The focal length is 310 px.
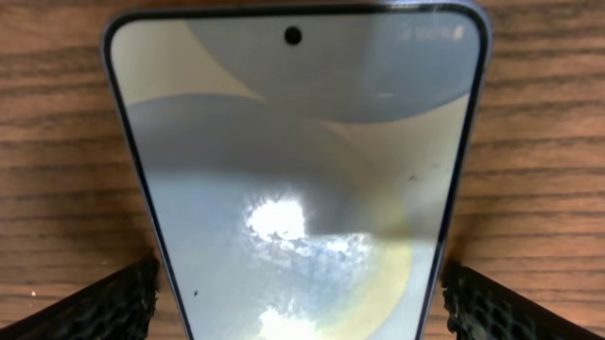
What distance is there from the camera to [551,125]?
7.5cm

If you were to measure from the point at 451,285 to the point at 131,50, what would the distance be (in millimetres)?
107

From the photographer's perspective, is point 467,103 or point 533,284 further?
point 533,284

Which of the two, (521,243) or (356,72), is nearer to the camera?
(356,72)

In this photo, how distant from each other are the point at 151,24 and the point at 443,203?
75mm

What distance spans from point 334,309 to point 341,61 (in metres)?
0.071

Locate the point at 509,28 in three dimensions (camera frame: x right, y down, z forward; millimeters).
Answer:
(44, -30, 65)

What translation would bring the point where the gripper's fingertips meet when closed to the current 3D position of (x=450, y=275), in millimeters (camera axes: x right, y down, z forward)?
(48, 0, 2)

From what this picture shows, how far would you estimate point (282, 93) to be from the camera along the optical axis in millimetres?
63

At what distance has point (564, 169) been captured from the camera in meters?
0.080

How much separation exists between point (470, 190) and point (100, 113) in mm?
96

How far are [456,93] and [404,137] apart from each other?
0.53 inches

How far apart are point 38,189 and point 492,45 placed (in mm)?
118

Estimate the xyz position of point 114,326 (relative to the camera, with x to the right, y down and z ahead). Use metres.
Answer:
(-0.051, 0.042, 0.082)

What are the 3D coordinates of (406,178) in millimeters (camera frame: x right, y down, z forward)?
(24, 2, 72)

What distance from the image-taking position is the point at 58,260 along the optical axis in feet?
0.304

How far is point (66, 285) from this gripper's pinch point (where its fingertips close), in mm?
75

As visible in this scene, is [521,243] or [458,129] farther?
[521,243]

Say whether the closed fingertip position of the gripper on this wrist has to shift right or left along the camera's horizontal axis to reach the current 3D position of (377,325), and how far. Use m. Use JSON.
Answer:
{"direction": "right", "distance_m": 0.024}

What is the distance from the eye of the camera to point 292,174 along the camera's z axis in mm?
72

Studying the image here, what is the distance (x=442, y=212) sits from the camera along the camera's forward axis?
0.077m

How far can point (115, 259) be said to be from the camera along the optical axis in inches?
3.66

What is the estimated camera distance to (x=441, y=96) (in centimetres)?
6.3

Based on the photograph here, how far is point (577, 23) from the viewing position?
0.064 meters
